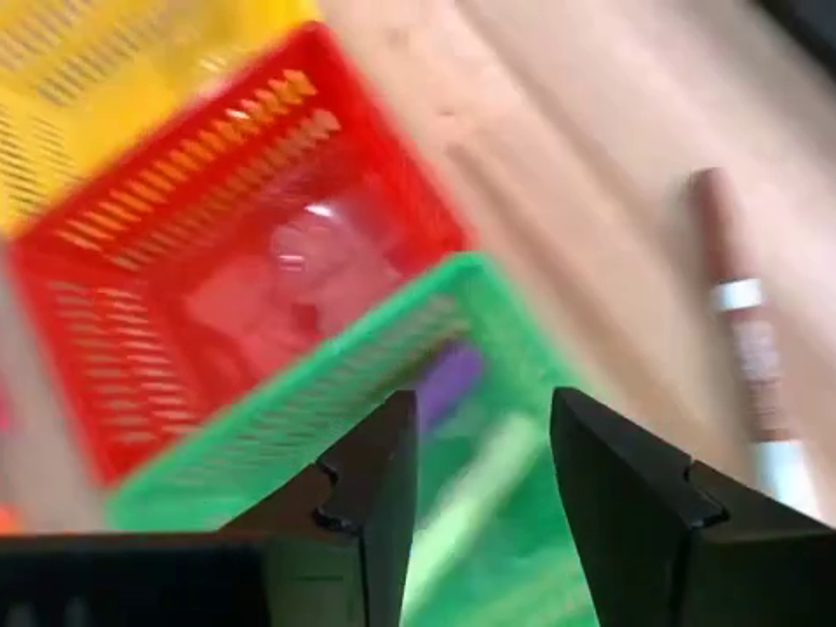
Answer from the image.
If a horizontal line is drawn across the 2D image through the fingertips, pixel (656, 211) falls above it.
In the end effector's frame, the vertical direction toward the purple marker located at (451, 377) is down.
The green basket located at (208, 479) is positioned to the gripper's left.
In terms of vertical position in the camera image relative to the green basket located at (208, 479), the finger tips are further up.
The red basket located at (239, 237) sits 18.8 centimeters from the gripper's fingertips.
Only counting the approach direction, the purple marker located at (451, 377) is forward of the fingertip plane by 9.5 centimeters.
